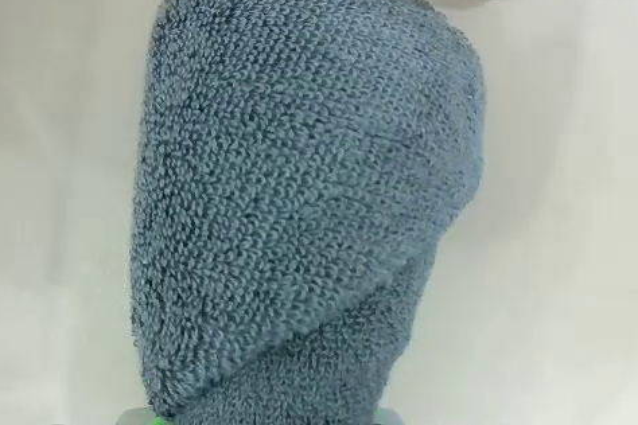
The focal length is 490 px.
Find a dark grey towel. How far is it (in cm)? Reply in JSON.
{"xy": [300, 188], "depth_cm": 8.3}
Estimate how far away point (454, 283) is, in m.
0.165
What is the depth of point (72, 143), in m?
0.152
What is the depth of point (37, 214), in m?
0.159
